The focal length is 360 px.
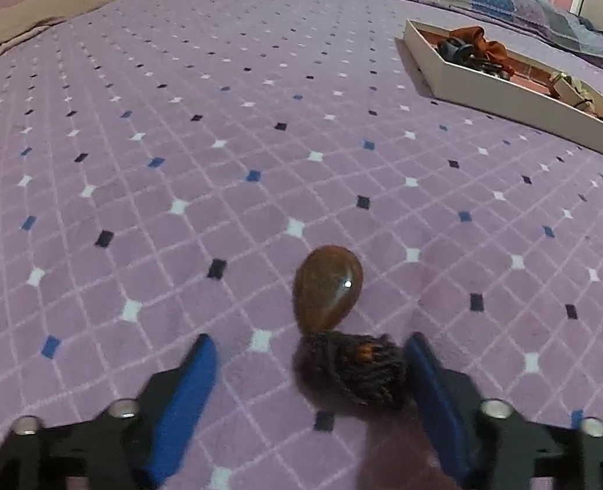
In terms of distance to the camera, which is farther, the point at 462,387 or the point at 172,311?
the point at 172,311

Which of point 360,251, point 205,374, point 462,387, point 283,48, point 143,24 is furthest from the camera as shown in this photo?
point 143,24

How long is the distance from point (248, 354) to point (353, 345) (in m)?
0.04

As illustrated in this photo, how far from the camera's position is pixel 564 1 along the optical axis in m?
1.16

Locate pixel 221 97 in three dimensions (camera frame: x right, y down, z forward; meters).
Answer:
(-0.056, -0.102, 0.231)

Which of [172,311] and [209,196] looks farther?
[209,196]

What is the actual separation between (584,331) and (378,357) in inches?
4.16

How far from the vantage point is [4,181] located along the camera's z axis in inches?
6.19

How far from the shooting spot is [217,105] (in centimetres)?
22.1

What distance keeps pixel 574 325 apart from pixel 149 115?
0.27m

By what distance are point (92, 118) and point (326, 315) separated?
0.20 meters

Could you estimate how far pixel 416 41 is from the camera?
1.148 ft

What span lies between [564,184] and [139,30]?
535 mm

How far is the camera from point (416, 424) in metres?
0.10

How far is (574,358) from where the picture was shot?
0.374 ft

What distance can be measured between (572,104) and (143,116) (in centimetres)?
47.6

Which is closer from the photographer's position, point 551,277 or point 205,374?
point 205,374

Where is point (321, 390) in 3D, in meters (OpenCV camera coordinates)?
(0.006, 0.048, 0.111)

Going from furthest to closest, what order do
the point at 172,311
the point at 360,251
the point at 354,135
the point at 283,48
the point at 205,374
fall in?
the point at 283,48 → the point at 354,135 → the point at 360,251 → the point at 172,311 → the point at 205,374

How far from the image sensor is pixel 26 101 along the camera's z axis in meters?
0.23

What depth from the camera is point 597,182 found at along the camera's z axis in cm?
21.3

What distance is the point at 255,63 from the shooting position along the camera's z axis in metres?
0.29

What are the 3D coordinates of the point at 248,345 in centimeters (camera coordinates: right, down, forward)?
(-1.8, 3.4, 11.8)
